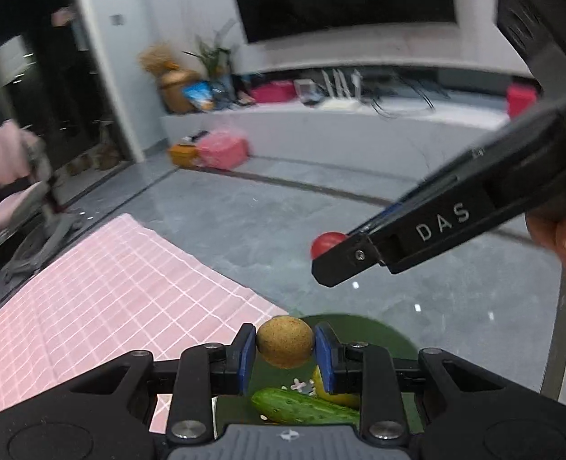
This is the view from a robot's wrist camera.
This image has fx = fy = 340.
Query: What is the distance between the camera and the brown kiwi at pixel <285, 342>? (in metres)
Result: Approx. 0.130 metres.
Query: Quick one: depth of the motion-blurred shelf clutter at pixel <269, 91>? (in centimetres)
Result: Approx. 185.1 centimetres.
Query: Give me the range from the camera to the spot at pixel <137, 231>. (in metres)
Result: Approx. 0.750 metres.
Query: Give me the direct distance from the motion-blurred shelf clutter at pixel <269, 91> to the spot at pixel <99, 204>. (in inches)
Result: Approx. 56.2 inches.
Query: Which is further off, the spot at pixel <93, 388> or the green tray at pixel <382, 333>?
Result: The green tray at pixel <382, 333>.
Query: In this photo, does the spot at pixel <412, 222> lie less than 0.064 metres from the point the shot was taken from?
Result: No.
